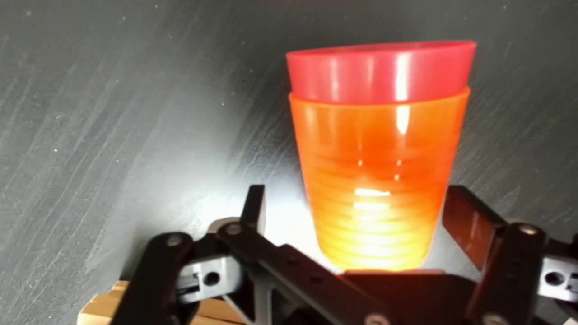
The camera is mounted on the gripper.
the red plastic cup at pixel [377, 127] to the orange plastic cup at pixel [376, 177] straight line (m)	0.020
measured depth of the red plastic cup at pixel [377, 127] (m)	0.112
